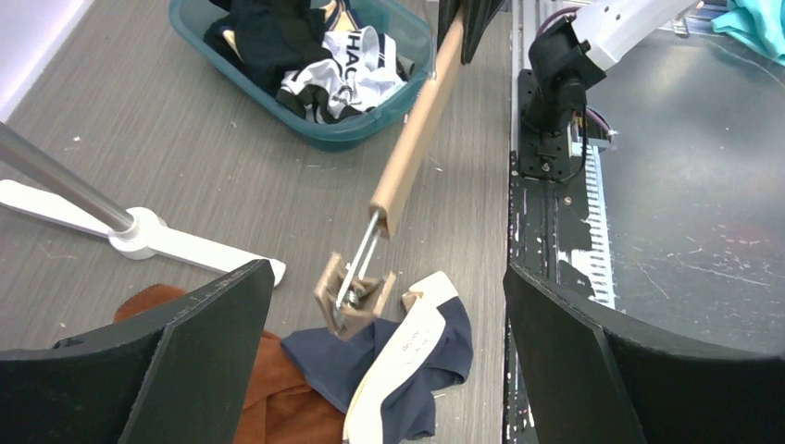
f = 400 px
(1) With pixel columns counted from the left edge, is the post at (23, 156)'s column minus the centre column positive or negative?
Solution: negative
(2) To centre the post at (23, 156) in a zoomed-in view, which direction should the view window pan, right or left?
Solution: left
